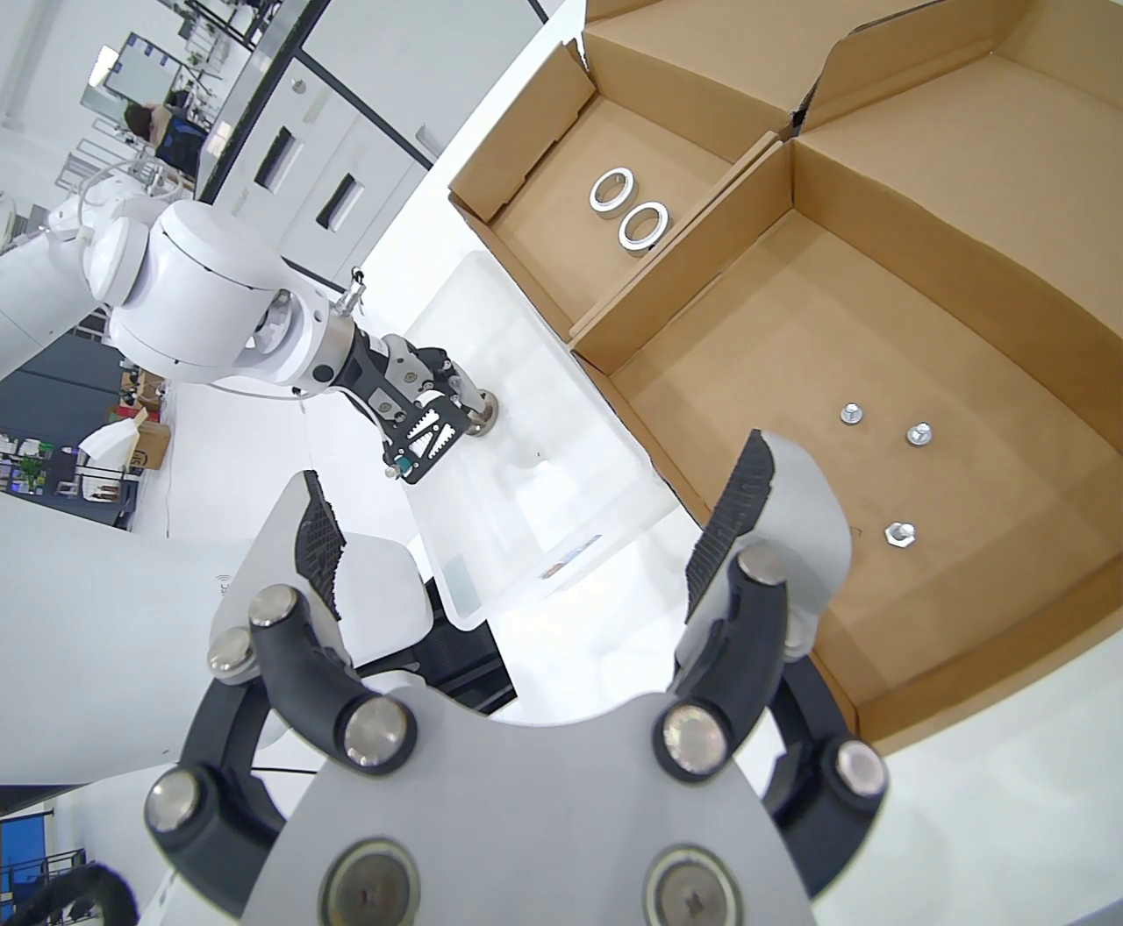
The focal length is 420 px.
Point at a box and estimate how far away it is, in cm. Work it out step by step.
Position in the image: (153, 438)
Opposite edges: (145, 468), (157, 422)
Size in pixels = √((157 - 145)² + (468 - 422)²) = 48 px
True size ≈ 42.9 cm
Distance = focal length · true size / size in pixels = 420 · 42.9 / 48 = 375.4 cm
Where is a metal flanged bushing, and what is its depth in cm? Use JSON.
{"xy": [614, 178], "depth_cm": 44.1}
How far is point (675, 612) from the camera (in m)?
0.32
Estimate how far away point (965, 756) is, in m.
0.21
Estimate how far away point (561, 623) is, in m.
0.38
